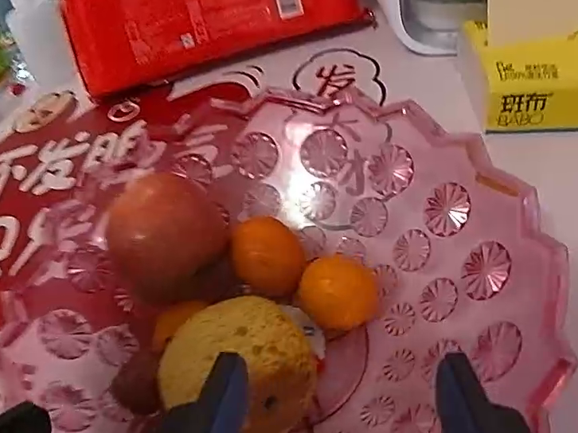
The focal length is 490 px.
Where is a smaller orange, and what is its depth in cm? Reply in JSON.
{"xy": [266, 251], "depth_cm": 25.0}
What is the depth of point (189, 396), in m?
0.18
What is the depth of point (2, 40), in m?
0.48
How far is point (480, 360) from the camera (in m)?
0.20
